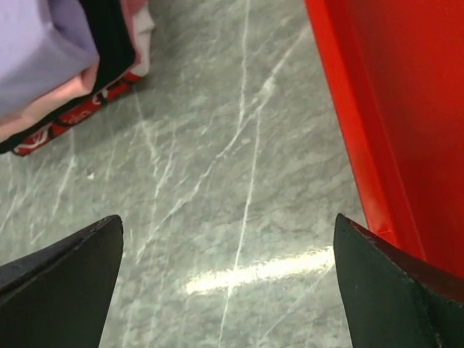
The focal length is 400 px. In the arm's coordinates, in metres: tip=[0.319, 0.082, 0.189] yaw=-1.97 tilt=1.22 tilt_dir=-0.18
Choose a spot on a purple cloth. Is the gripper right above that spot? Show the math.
Purple cloth: pixel (0, 33)
Going straight down, the gripper lands at: (353, 261)
Gap right in the picture ≈ -0.268 m
Gap up in the picture ≈ 0.204 m
Picture right, in the arm's axes = (cos(yaw), sin(yaw)) = (cos(-1.97), sin(-1.97)) = (-0.389, -0.921)
Picture up, in the arm's axes = (-sin(yaw), cos(yaw)) = (0.921, -0.389)
Move = gap right × picture right + gap up × picture up = -0.268 × (-0.389, -0.921) + 0.204 × (0.921, -0.389) = (0.292, 0.167) m
New position = tip + move = (0.319, 0.082) + (0.292, 0.167) = (0.611, 0.249) m
Distance to move = √(0.292² + 0.167²) = 0.336 m
Lined up (within 0.02 m)? 0.336 ≥ 0.02, so no
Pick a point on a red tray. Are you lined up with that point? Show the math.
Red tray: pixel (435, 29)
Going straight down, the gripper lands at: (353, 261)
Gap right in the picture ≈ 0.077 m
Gap up in the picture ≈ 0.175 m
Picture right, in the arm's axes = (cos(yaw), sin(yaw)) = (cos(-1.97), sin(-1.97)) = (-0.389, -0.921)
Picture up, in the arm's axes = (-sin(yaw), cos(yaw)) = (0.921, -0.389)
Move = gap right × picture right + gap up × picture up = 0.077 × (-0.389, -0.921) + 0.175 × (0.921, -0.389) = (0.131, -0.139) m
New position = tip + move = (0.319, 0.082) + (0.131, -0.139) = (0.450, -0.057) m
Distance to move = √(0.131² + (-0.139)²) = 0.191 m
Lined up (within 0.02 m)? 0.191 ≥ 0.02, so no
